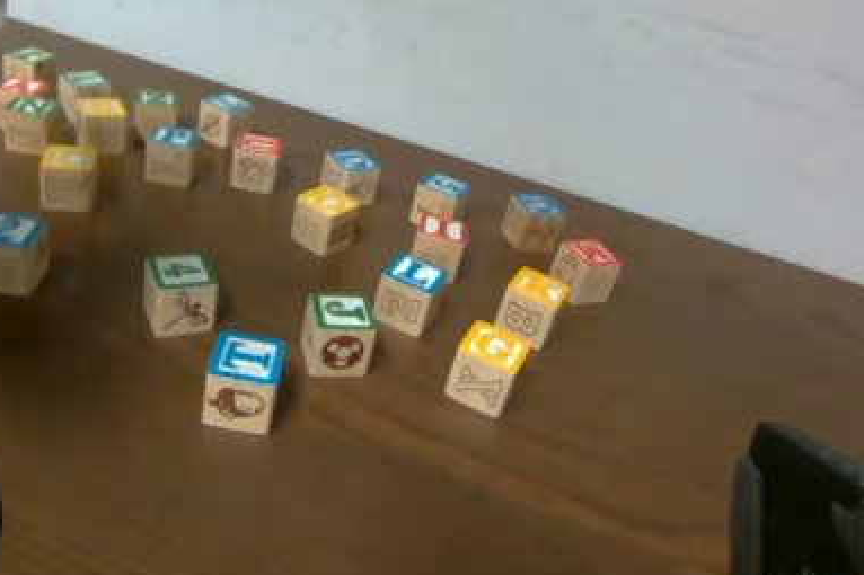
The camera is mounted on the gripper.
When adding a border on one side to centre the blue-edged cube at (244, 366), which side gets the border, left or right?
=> left
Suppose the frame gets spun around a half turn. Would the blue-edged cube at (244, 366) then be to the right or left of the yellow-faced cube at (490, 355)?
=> right
